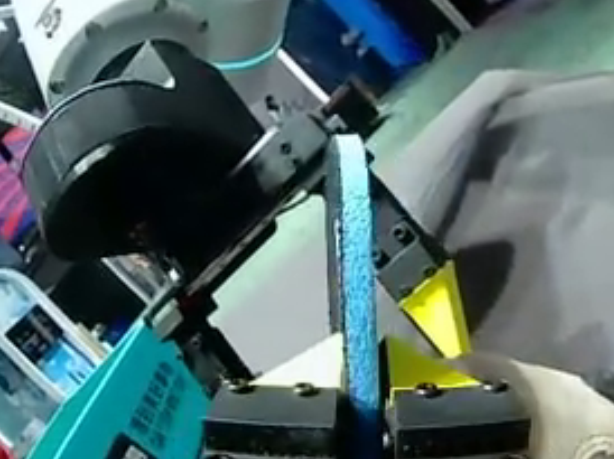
farther from lens, pixel (153,137) or pixel (440,45): Pixel (440,45)
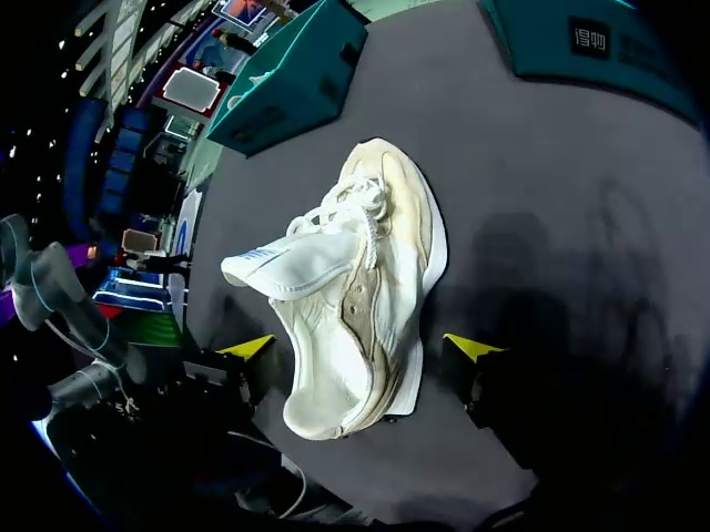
farther from lens, pixel (214,159) or pixel (419,241): Pixel (214,159)
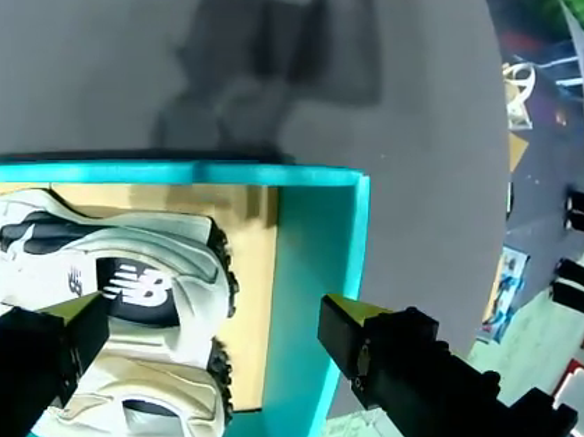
farther from lens, pixel (215,92) or pixel (60,284): Pixel (215,92)
